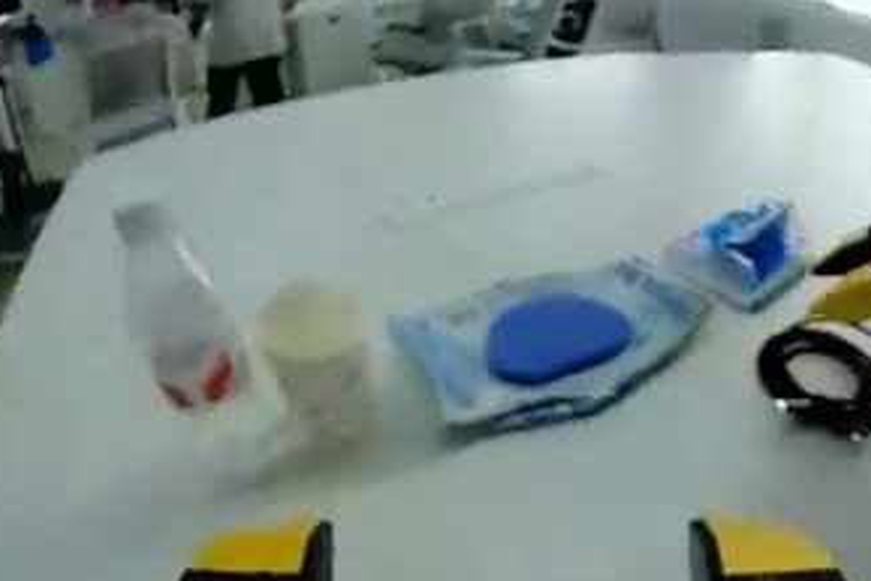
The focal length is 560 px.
The length of the white paper cup is what in millimeters? Number only.
Answer: 90
